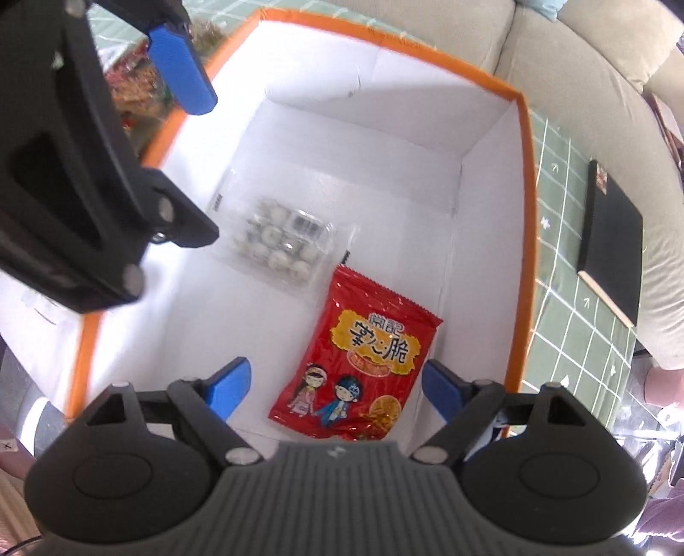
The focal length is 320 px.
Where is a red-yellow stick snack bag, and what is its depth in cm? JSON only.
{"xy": [352, 383], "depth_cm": 21.2}
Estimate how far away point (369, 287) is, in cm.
23.5
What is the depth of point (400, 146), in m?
0.281
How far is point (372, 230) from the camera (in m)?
0.260
